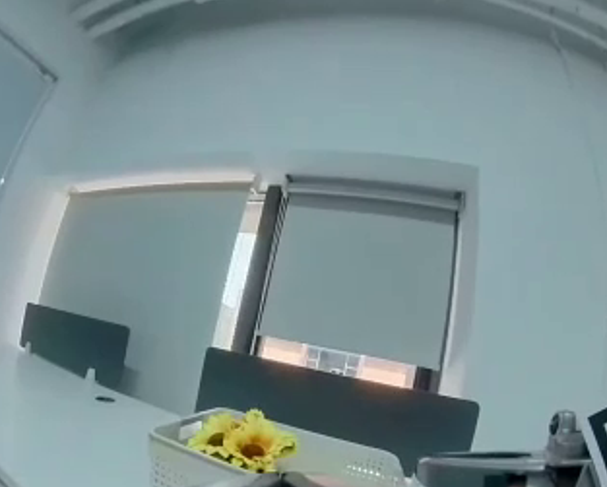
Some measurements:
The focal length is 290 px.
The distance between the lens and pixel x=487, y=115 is 1.07 meters.
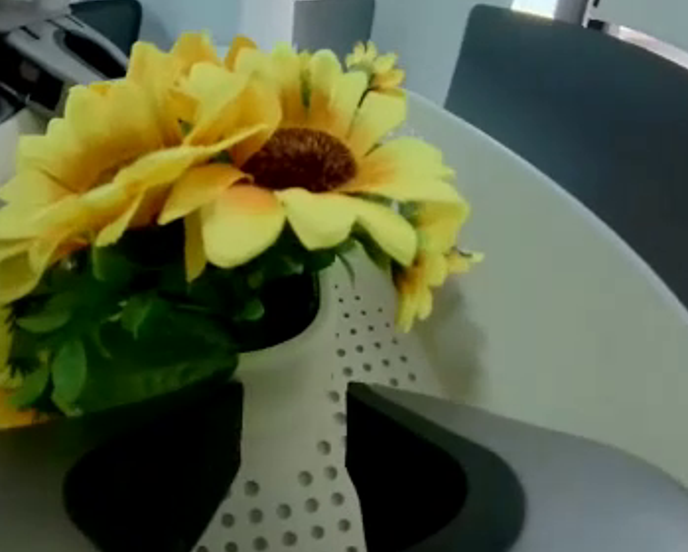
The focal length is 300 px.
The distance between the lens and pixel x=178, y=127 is 0.08 meters.
